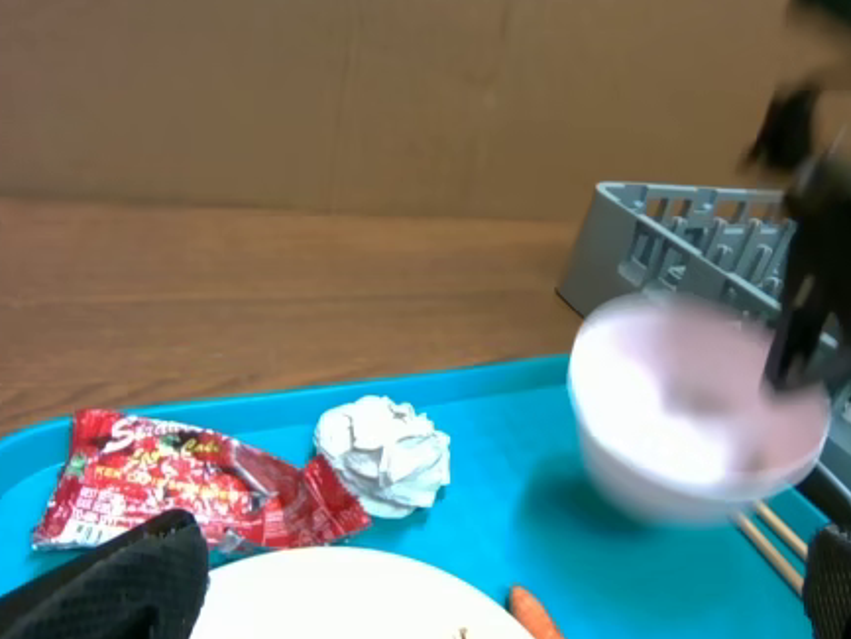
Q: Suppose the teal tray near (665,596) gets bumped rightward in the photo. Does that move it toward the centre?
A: no
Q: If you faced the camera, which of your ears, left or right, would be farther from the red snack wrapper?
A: left
